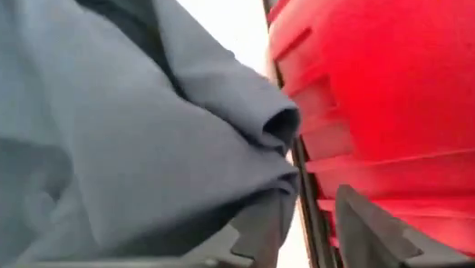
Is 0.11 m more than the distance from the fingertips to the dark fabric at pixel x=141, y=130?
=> yep
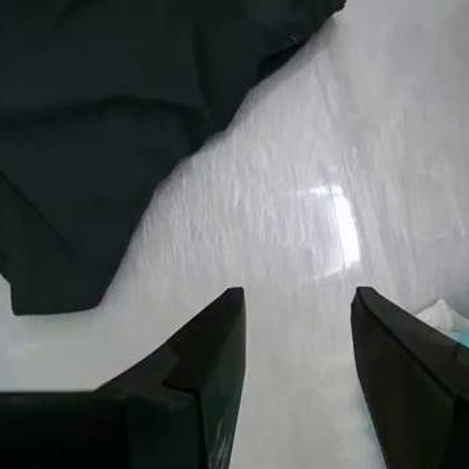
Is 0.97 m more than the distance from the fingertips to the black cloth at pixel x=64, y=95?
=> yep
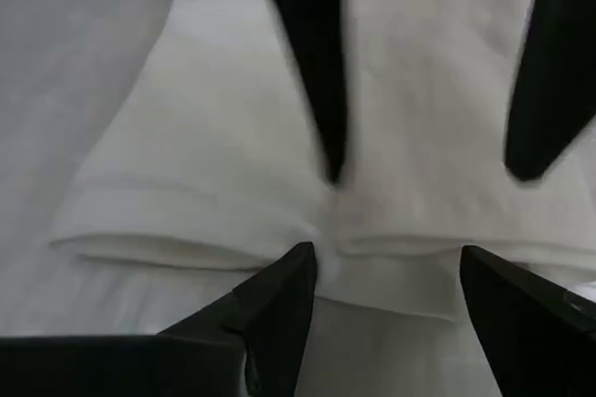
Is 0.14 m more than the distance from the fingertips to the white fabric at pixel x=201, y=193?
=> yep
